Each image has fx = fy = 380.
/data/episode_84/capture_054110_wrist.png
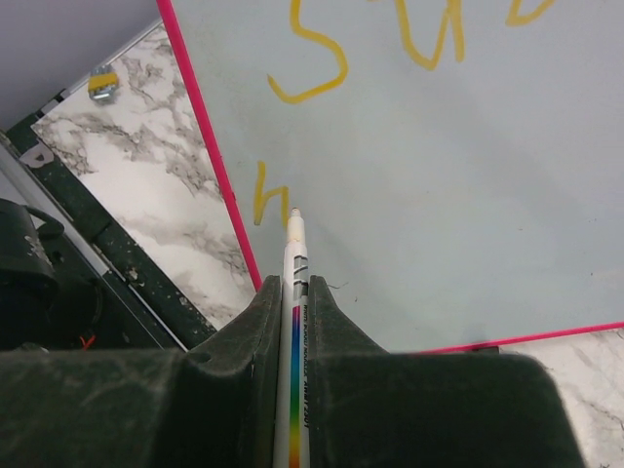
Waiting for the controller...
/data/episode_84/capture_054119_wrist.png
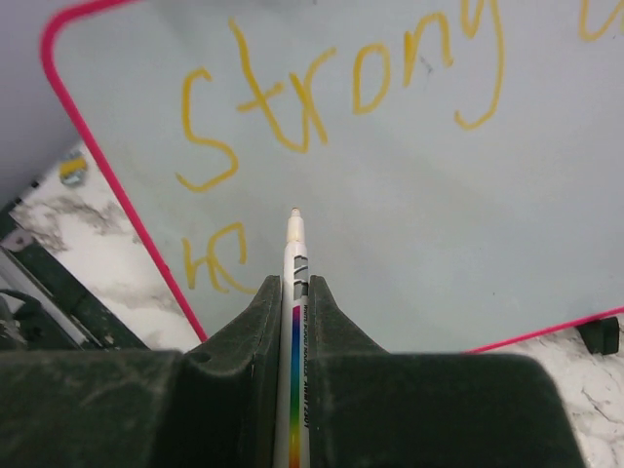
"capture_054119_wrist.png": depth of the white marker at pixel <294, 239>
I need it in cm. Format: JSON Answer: {"estimate_cm": 16.5}
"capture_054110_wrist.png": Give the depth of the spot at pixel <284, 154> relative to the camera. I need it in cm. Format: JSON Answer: {"estimate_cm": 19.1}
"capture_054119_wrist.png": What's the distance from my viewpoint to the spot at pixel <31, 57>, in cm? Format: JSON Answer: {"estimate_cm": 46.5}
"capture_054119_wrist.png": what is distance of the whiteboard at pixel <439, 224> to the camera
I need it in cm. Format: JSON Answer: {"estimate_cm": 25.0}
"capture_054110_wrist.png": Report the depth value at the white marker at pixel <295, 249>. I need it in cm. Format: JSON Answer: {"estimate_cm": 15.9}
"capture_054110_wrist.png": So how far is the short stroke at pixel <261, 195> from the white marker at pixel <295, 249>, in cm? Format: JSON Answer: {"estimate_cm": 5.6}
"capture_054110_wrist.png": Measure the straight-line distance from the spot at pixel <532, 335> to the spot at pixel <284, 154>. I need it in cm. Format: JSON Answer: {"estimate_cm": 22.7}
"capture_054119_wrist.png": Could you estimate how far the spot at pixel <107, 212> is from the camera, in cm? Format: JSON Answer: {"estimate_cm": 46.0}
